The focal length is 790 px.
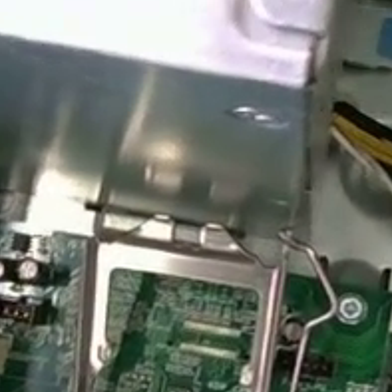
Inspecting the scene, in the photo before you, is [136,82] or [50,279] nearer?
[136,82]

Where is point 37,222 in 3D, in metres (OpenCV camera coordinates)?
(-0.043, 0.007, 0.223)

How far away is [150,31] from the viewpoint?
0.071 metres

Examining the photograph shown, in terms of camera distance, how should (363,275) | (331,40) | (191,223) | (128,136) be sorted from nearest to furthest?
(331,40), (128,136), (191,223), (363,275)

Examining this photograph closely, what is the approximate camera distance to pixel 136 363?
208 millimetres

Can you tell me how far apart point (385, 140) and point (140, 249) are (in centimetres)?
6.4

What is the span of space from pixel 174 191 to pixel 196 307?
60 mm

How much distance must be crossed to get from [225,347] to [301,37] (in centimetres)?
14.7

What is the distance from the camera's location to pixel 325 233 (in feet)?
0.709

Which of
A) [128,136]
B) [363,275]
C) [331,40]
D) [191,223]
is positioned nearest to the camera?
[331,40]

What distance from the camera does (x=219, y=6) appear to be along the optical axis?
0.070 metres

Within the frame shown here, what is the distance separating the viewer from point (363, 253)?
0.213m

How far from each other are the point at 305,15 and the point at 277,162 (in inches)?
1.45

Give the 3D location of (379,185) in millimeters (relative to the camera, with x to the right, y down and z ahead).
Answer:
(51, -3, 215)

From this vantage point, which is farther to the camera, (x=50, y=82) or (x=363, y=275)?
(x=363, y=275)

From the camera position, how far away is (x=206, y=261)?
7.20 inches

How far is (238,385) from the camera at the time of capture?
0.668 ft

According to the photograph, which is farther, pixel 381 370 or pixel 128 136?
pixel 381 370

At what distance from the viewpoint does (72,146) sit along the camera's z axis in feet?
0.420

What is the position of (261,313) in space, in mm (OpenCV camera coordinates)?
(15, 27, 182)

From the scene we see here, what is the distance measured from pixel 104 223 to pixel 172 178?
0.084 meters

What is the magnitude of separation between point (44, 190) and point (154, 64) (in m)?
0.141

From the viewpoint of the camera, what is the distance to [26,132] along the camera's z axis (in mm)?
124
